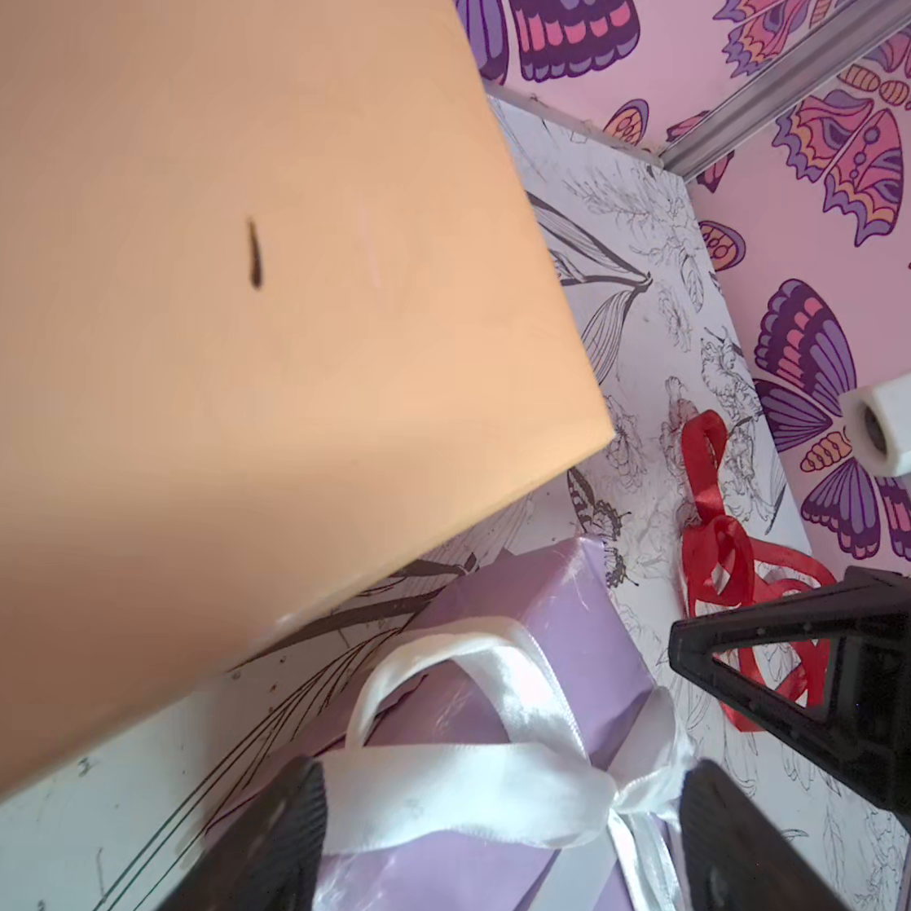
The fingertips will meet the bow located at (525, 792) after a gripper-frame move of 4 millimeters right, 39 millimeters down and 27 millimeters forward.
From where the picture was taken, the red ribbon located at (715, 544) is about 396 millimeters away.
With respect to the gripper tips, the lateral displacement of the red ribbon located at (715, 544) is 150 millimeters right.
